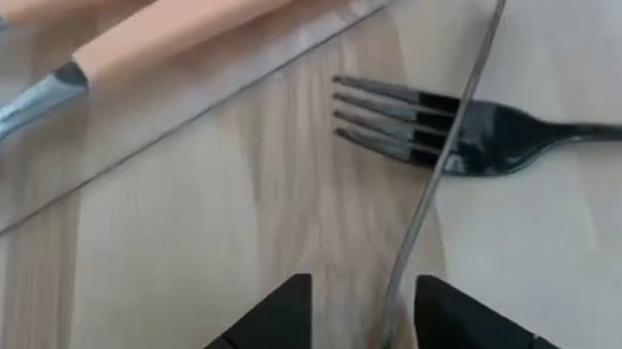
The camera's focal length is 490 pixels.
Give me the depth of the surface at (357, 173).
A) 0.392 metres
B) 0.270 metres
C) 0.127 metres
D) 0.185 metres
Answer:
C)
Let me know the depth of the surface at (109, 47).
A) 0.124 metres
B) 0.059 metres
C) 0.028 metres
D) 0.013 metres
Answer:
A)
The surface at (82, 89) is how far from the camera?
A) 0.038 metres
B) 0.068 metres
C) 0.223 metres
D) 0.123 metres
Answer:
D)
I'm trying to figure out if the surface at (11, 35) or the surface at (219, 307) is closer to the camera. Which?
A) the surface at (11, 35)
B) the surface at (219, 307)
Answer:
B)
What's the spatial distance between the surface at (440, 133) and the surface at (11, 35)?
A) 0.049 metres
B) 0.032 metres
C) 0.076 metres
D) 0.117 metres
Answer:
D)
distance camera the surface at (440, 133)
A) 0.183 metres
B) 0.131 metres
Answer:
B)
